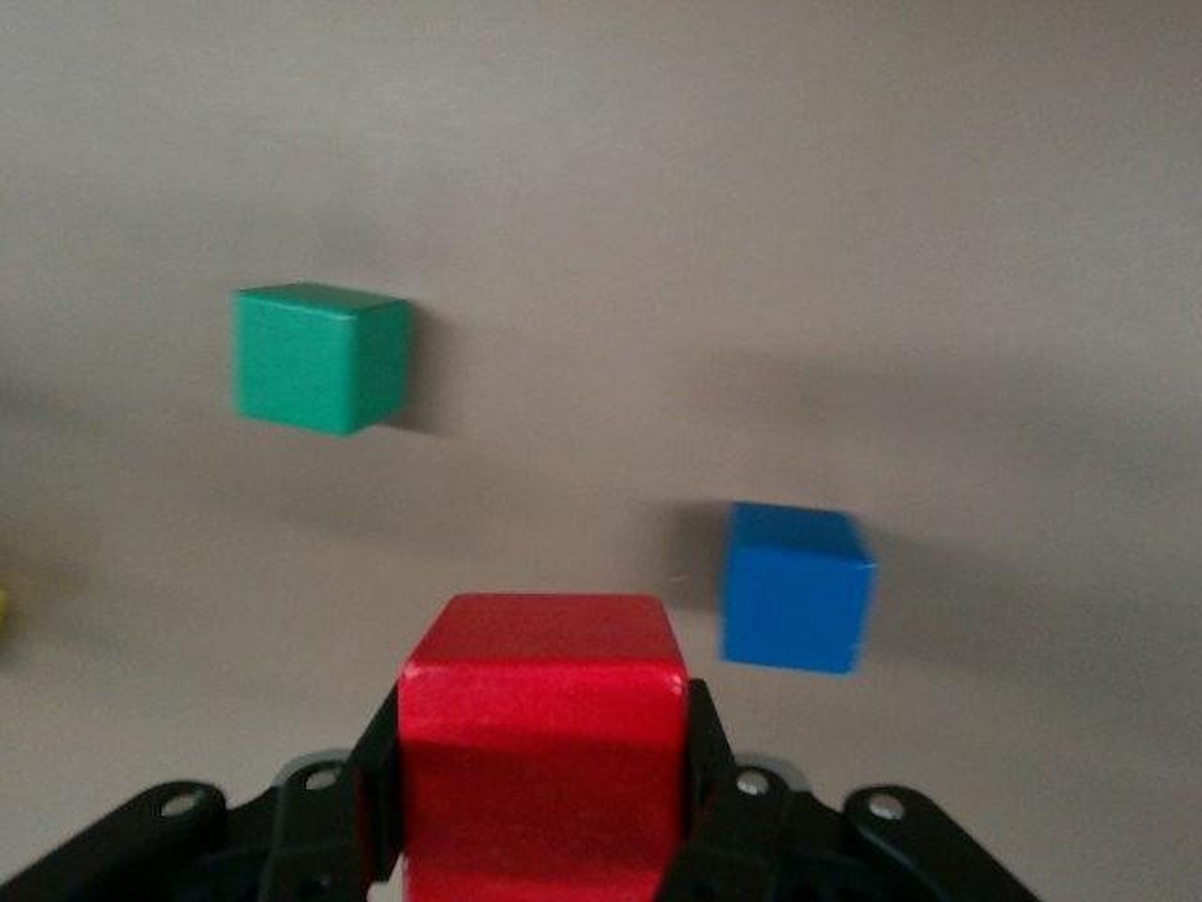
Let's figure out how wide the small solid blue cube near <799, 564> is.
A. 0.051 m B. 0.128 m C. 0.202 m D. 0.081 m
A
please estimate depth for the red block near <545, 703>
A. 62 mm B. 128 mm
B
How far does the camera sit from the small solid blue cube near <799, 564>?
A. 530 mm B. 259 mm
B
